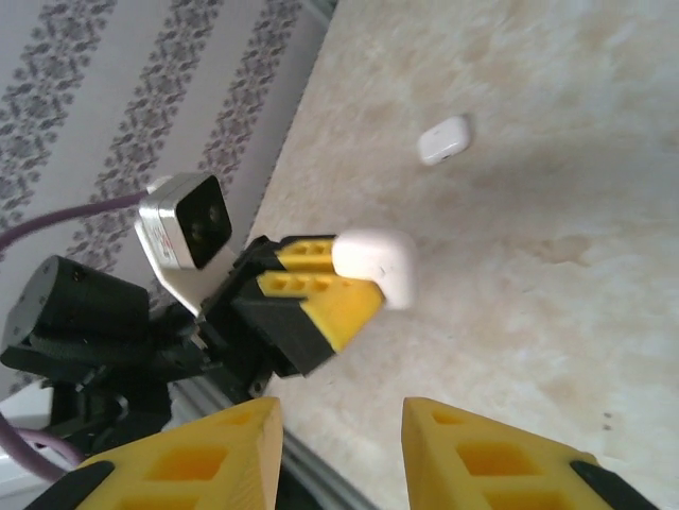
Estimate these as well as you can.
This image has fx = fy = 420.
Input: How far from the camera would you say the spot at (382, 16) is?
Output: Somewhere near 65.0 centimeters.
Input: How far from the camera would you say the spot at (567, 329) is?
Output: Somewhere near 32.9 centimeters.
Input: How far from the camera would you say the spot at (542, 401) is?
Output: Somewhere near 32.5 centimeters.
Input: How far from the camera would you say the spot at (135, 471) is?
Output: Somewhere near 6.2 centimeters.
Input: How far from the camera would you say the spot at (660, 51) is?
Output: Somewhere near 34.4 centimeters.
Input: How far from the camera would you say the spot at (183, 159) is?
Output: Somewhere near 70.4 centimeters.
